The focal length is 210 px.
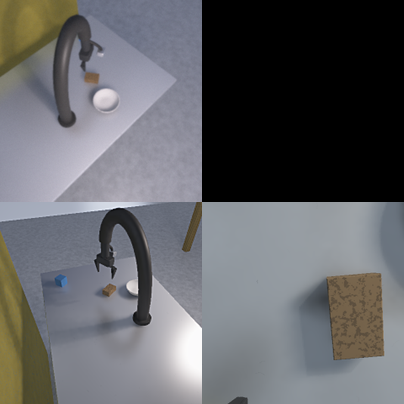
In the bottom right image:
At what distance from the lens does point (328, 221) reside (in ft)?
0.65

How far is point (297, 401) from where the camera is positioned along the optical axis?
0.23 meters

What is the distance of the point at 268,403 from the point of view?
0.24 metres

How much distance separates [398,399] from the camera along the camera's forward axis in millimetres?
217

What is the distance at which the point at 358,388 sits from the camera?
22.0 centimetres

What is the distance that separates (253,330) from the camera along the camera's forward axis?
8.80 inches

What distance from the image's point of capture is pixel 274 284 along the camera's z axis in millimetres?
213
